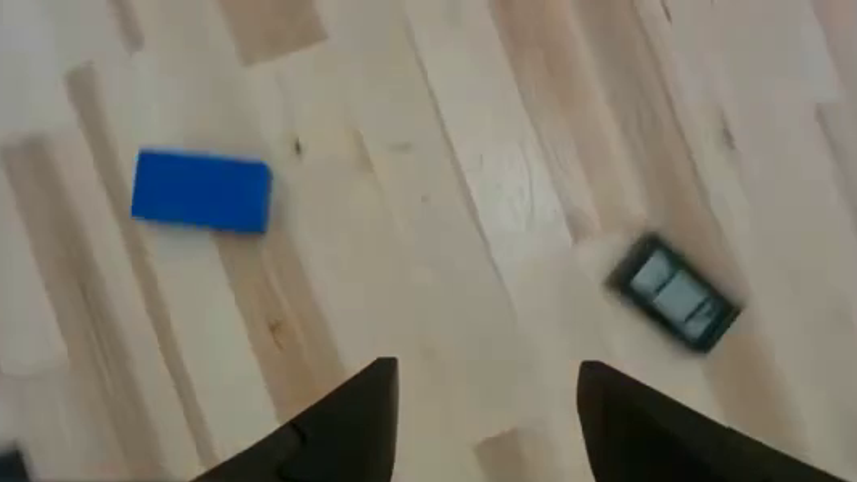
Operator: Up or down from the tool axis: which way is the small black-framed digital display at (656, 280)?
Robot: down
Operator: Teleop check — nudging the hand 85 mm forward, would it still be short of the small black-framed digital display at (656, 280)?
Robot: Yep
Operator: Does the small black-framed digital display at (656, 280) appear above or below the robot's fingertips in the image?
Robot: Above
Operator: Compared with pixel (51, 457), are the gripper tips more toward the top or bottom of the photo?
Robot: Top
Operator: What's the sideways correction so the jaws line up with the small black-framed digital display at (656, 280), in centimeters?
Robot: right by 10.1
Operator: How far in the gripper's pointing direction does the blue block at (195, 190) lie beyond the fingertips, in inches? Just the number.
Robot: 6.2
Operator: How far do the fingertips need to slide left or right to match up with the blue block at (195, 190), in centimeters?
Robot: left by 13.0
